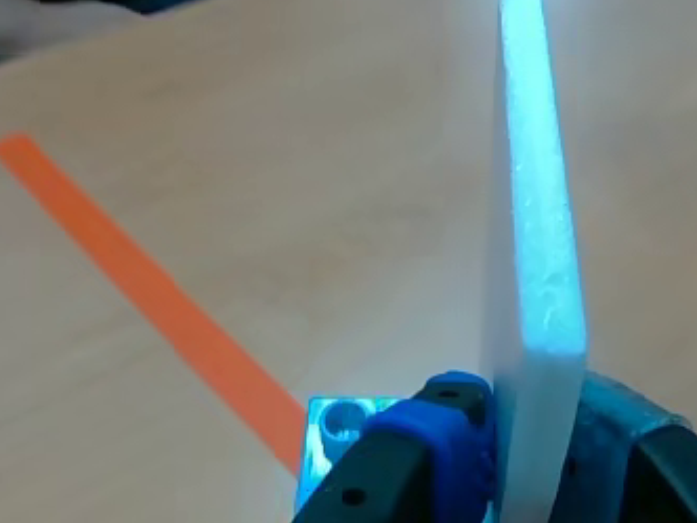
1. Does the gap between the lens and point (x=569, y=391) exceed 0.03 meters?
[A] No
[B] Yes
B
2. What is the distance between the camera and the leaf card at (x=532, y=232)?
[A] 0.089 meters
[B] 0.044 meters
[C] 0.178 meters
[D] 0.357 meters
A
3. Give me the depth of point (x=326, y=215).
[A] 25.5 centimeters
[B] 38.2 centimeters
B
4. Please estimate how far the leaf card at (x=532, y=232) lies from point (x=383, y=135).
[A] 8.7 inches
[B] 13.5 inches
B
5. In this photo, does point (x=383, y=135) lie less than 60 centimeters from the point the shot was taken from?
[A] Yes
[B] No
A
